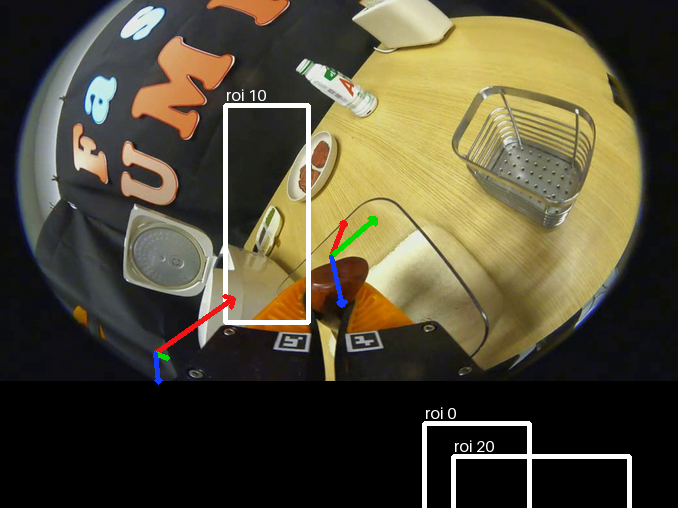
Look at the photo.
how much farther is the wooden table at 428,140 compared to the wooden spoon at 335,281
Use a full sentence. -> The distance from the camera to the wooden table at 428,140 minus the distance to the wooden spoon at 335,281 comes out to 169 millimetres.
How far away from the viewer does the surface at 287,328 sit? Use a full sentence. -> The z-distance from the camera to the surface at 287,328 is 73 millimetres.
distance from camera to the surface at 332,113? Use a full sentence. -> From the viewpoint of this photo, the surface at 332,113 is 572 millimetres away.
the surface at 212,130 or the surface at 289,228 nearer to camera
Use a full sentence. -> Comparing the surface at 212,130 with the surface at 289,228, the nearer to the camera is the surface at 289,228.
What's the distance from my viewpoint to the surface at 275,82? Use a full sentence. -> From where the picture was taken, the surface at 275,82 is about 559 millimetres away.
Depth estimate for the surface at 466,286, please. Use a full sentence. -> From where the picture was taken, the surface at 466,286 is about 139 millimetres away.
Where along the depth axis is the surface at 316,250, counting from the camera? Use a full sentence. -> Looking through the camera, the surface at 316,250 is about 371 millimetres away.
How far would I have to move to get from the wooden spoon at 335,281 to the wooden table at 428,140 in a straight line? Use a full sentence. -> A string stretched from the wooden spoon at 335,281 to the wooden table at 428,140 would measure 243 millimetres.
